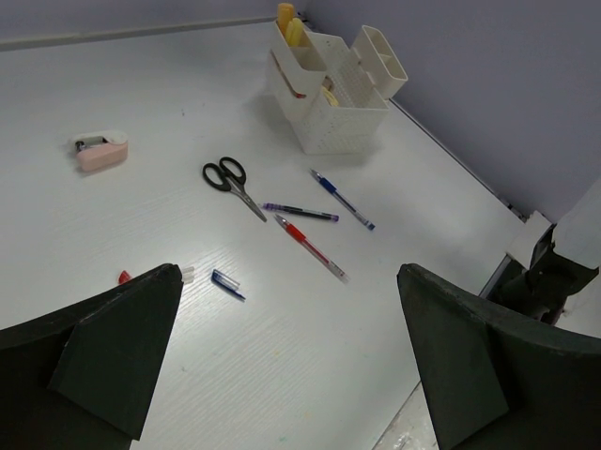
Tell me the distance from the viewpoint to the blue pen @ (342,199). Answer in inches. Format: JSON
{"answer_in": 22.7}
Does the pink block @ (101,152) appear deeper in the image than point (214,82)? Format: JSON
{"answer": false}
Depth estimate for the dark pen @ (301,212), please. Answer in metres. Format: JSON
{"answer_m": 0.527}
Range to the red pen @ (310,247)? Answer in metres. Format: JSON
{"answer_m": 0.500}
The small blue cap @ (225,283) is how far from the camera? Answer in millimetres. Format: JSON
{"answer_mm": 426}
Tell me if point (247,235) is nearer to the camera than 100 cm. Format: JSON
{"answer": true}
